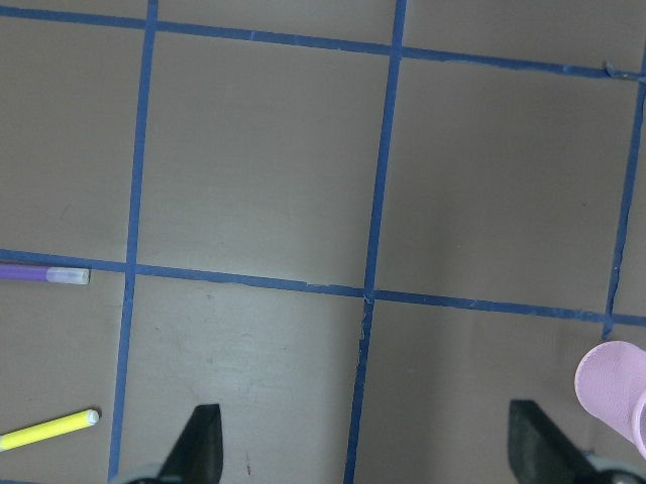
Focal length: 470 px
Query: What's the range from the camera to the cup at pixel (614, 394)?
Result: 43.0 cm
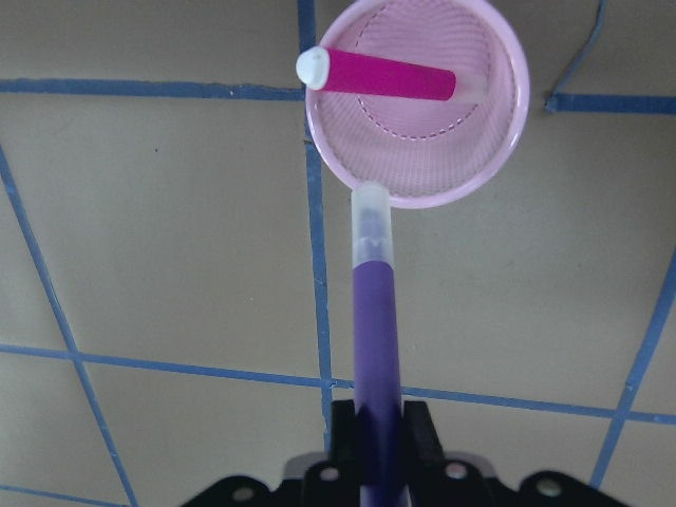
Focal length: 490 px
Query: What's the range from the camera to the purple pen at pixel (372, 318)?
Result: 16.6 cm
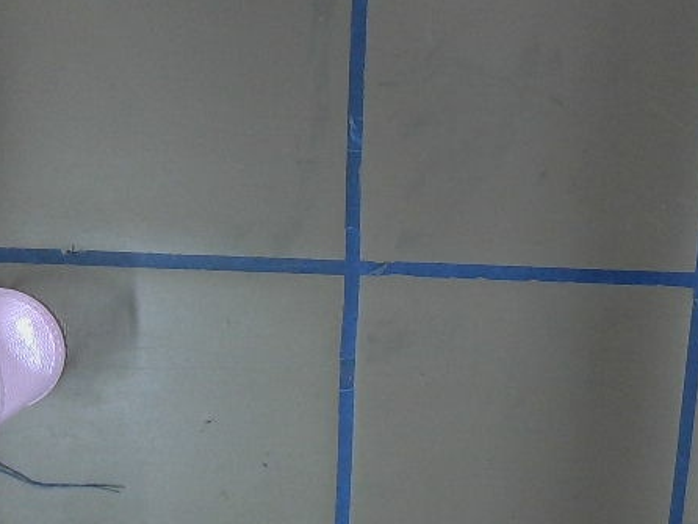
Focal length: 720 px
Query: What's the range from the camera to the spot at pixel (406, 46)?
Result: 46.9 cm
